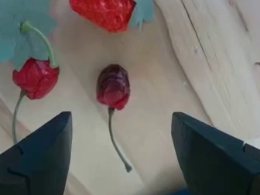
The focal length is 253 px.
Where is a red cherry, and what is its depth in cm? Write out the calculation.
Position in the image: (36, 78)
Edges: (25, 63), (49, 91)
Span in pixels = √((49 - 25)² + (91 - 63)²) = 37 px
Physical span ≈ 2.0 cm
Depth = focal length × physical span / span in pixels = 253 × 2.0 / 37 = 13.7 cm
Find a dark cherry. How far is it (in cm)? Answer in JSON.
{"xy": [112, 86], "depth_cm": 12.8}
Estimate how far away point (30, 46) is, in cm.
12.1
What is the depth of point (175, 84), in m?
0.15
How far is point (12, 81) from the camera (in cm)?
14.2
